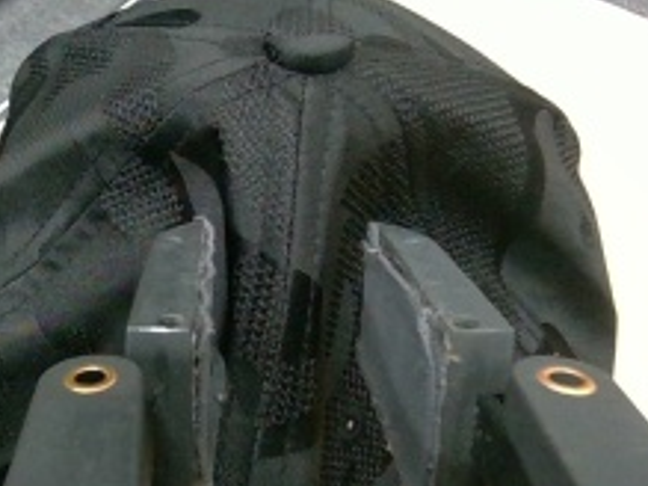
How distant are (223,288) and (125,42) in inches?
2.29

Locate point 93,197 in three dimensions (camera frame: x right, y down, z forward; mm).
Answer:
(-46, -9, 122)

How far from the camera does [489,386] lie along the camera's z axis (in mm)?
75

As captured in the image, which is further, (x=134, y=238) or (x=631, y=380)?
(x=631, y=380)

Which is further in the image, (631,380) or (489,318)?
(631,380)

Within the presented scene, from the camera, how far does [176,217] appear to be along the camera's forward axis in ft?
0.394

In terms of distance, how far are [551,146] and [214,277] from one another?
0.084 meters

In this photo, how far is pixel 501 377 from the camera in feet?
0.245

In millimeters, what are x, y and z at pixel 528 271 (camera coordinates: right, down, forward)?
(44, 6, 149)

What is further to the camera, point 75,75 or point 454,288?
point 75,75

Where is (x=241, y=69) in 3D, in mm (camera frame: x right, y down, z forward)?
(-14, -30, 109)

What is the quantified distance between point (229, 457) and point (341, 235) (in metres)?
0.041

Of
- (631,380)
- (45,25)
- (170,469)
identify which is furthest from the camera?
(45,25)

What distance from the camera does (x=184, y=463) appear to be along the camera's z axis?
0.234 feet

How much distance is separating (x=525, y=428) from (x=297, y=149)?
0.056 meters

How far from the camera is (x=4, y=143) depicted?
130 mm

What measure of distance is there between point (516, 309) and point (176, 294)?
9.3cm

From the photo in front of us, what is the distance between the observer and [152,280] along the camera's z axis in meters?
0.079

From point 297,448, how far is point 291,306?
2.4 centimetres

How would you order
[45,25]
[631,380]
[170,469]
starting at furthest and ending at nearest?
[45,25], [631,380], [170,469]

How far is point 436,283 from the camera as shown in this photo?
84 millimetres

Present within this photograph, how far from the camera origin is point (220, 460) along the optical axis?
10.5cm

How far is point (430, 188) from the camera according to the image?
130mm
